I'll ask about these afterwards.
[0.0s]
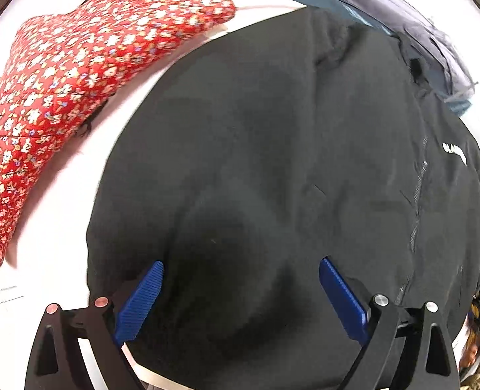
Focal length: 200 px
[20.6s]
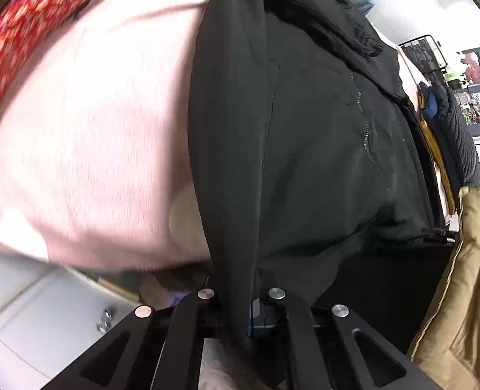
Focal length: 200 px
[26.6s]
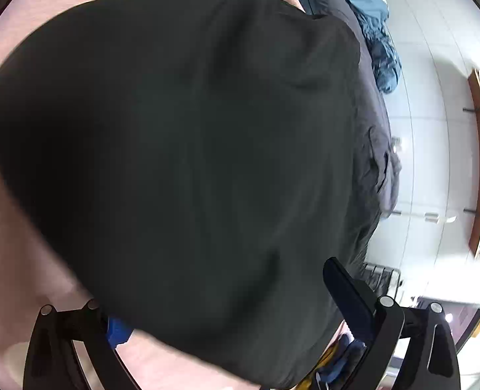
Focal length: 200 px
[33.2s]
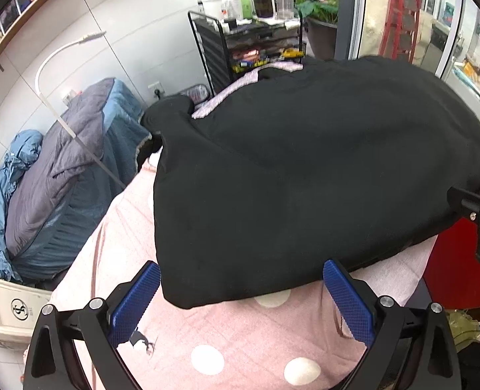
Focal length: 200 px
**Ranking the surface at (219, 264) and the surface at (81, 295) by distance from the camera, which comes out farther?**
surface at (81, 295)

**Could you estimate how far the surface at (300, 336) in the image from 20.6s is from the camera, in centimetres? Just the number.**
5.3

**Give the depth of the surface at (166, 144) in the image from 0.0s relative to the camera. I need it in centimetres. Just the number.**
14.7

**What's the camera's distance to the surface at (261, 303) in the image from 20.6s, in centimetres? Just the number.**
7.6

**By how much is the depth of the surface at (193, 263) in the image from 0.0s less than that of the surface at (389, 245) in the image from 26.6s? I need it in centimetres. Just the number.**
111.0

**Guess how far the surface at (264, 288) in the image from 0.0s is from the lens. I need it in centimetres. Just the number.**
14.4

